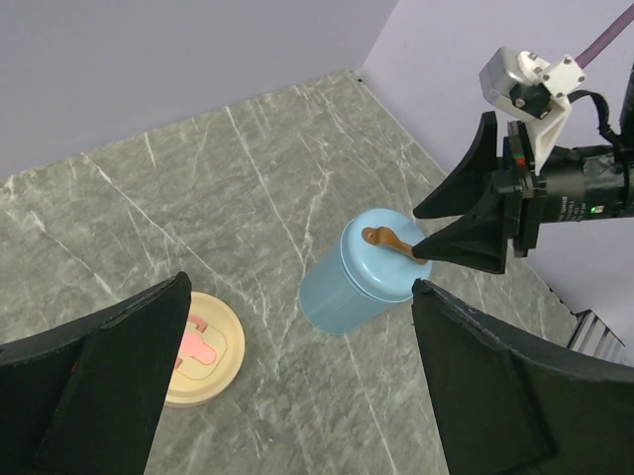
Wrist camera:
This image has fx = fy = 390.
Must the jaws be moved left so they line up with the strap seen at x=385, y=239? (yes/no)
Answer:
no
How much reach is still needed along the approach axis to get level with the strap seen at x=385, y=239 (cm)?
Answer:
~18.1 cm
